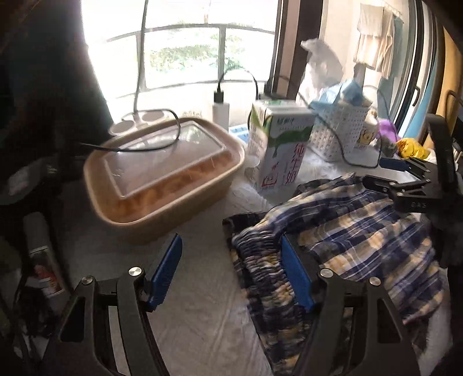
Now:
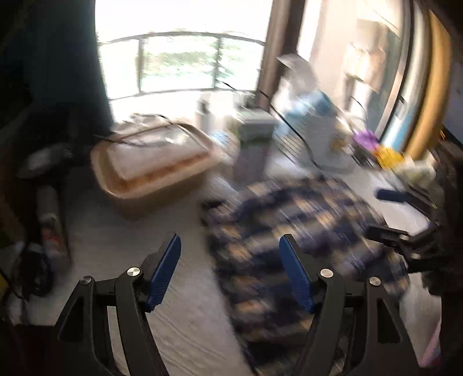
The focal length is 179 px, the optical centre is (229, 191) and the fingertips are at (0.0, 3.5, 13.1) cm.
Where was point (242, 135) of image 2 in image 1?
[269, 129]
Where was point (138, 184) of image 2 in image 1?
[143, 203]
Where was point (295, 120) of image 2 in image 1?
[322, 110]
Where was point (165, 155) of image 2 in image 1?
[176, 161]
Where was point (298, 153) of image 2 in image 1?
[328, 149]
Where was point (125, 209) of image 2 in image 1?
[131, 232]
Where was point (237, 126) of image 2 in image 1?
[263, 118]
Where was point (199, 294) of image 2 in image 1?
[224, 316]
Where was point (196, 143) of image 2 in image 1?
[213, 142]
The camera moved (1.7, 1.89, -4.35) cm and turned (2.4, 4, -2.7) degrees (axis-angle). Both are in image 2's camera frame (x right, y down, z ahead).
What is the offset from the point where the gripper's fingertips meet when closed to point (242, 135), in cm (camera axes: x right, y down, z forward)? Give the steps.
In image 1: (269, 129)
Lens distortion: too large to triangulate
Depth ≈ 21.7 cm
Right of the camera ≈ 1.6 cm
Down from the camera ≈ -7.1 cm
From the fingertips = (right, down, depth) - fingertips = (1.6, -7.1, 21.7) - (0.0, 3.5, 13.1) = (1.6, -10.6, 8.6) cm
Between the fingers? no
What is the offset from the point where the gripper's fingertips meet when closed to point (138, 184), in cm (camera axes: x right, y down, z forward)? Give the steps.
In image 1: (143, 203)
Lens distortion: small
With the camera's turn undone = (143, 203) rotated by (-2.4, -4, 2.7) degrees = (126, 207)
Disparity in y = 207 - 184 = 23 px
Pixels from centre = 207 - 191 = 16 px
Depth = (focal length · move down - pixels from centre · move ahead) / disparity = (179 · 1.89 - 16 · (-4.35)) / 23 = (338.31 - (-69.6)) / 23 = 407.91 / 23 = 17.7 cm
Right of the camera ≈ -9.9 cm
Down from the camera ≈ -0.8 cm
From the fingertips = (right, down, depth) - fingertips = (-9.9, -0.8, 17.7) - (0.0, 3.5, 13.1) = (-9.9, -4.3, 4.6) cm
Between the fingers? no
